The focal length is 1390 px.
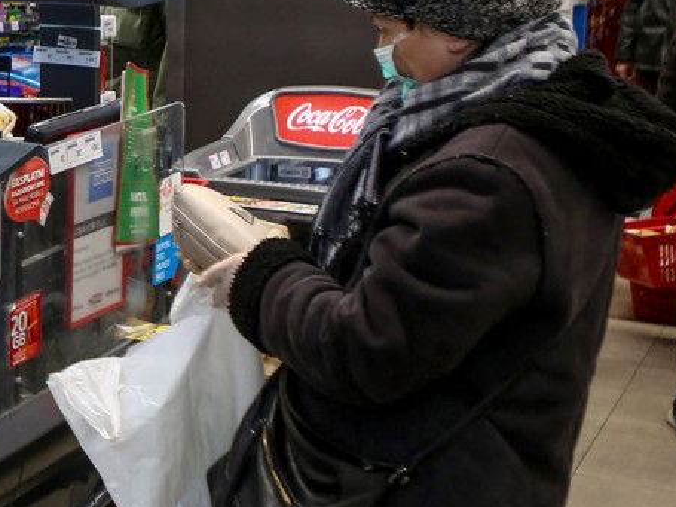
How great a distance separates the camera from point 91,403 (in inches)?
78.4

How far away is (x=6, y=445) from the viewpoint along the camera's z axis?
2.07 m

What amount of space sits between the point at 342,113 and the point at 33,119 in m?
0.84

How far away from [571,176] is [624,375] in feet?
12.4

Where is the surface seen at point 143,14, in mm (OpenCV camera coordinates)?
(-685, -846, 4849)

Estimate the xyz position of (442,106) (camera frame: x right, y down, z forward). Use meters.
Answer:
(0.13, -0.19, 1.82)

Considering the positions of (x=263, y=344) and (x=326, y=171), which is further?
(x=326, y=171)

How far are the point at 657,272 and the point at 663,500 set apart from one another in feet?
5.75

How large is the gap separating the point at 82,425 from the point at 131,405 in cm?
8

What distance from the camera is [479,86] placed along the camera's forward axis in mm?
1798

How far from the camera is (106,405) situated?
1992 millimetres

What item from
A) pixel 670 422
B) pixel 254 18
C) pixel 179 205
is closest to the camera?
pixel 179 205

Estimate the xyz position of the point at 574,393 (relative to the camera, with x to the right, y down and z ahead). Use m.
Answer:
(0.30, 0.18, 1.84)

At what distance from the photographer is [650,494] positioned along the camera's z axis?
4.33 meters

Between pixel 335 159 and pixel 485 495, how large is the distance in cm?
173

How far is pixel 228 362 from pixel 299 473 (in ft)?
0.94

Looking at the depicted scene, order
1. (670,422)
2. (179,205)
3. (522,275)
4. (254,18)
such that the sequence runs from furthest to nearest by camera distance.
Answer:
1. (670,422)
2. (254,18)
3. (179,205)
4. (522,275)

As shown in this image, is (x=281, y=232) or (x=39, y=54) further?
(x=39, y=54)

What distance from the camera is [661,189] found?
1.77 m

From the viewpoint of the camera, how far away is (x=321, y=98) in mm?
3528

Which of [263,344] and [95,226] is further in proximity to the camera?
[95,226]

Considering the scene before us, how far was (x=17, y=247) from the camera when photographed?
2072 mm

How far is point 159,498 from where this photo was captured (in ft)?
6.57
